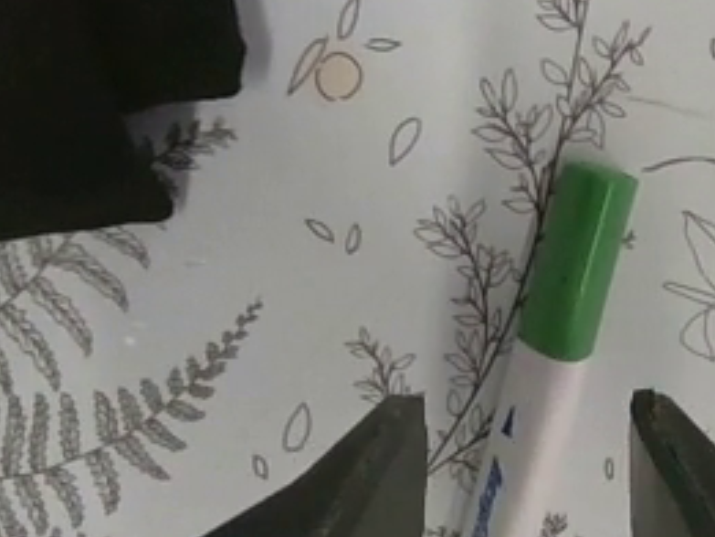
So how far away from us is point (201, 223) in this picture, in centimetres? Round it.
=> Approx. 18 cm
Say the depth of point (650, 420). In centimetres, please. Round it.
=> Approx. 13 cm
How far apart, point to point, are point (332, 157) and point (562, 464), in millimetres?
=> Approx. 65 mm
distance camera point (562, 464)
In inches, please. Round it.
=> Approx. 7 in
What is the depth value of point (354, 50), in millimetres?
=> Approx. 171 mm
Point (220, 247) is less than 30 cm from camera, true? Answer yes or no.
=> Yes
